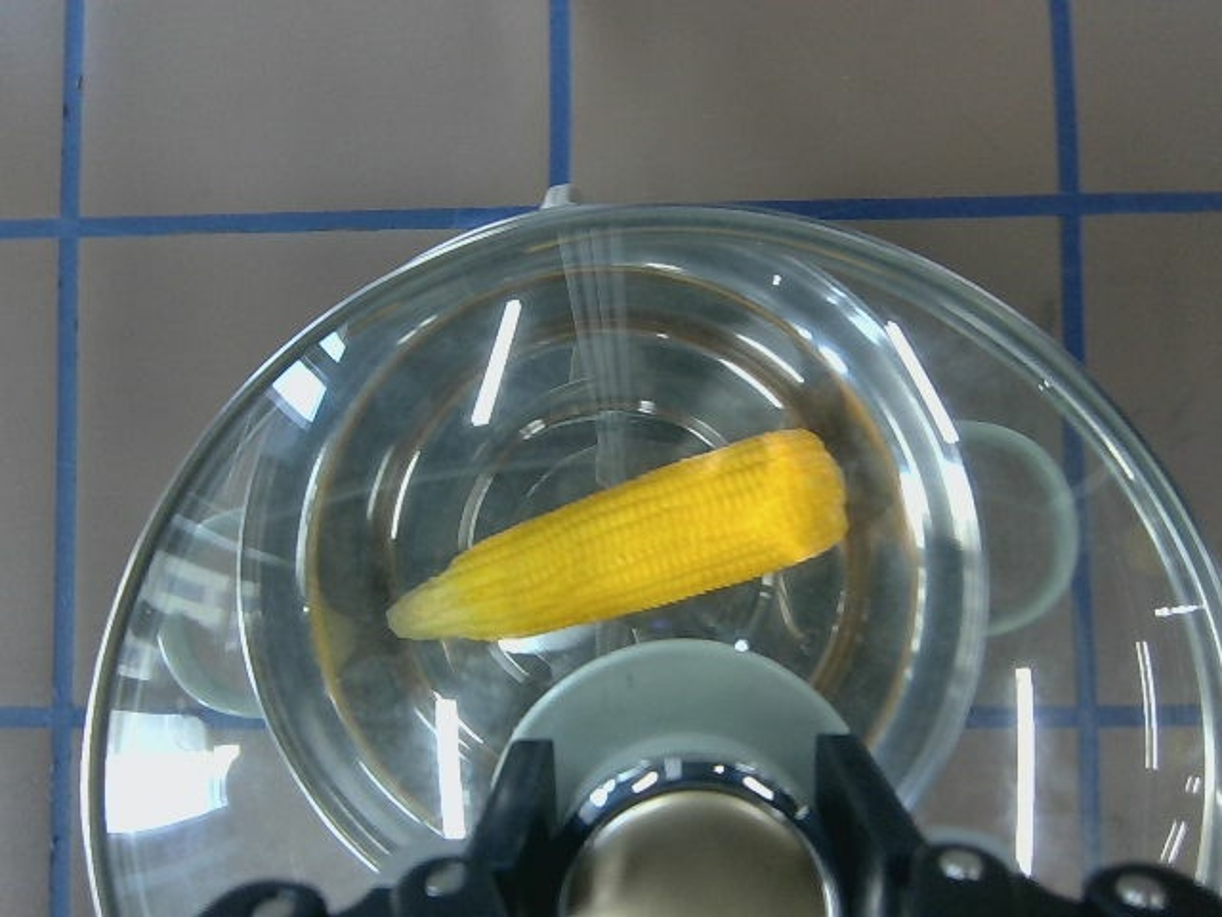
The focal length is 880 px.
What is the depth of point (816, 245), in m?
0.192
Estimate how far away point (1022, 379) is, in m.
0.191
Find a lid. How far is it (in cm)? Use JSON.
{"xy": [1007, 682], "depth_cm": 40.6}
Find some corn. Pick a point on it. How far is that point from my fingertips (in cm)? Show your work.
Where the fingertips would meet: at (682, 784), depth ≈ 16.0 cm
Corn: at (722, 516), depth ≈ 26.4 cm
Ahead = object depth - fingertip depth = 26.4 - 16.0 = 10.4 cm
Right of the fingertips ≈ 1.9 cm
Down from the fingertips ≈ -4.1 cm
Total distance = √(ahead² + right² + down²) = √(10.4² + 1.9² + (-4.1)²) = 11.3 cm
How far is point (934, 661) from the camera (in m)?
0.248
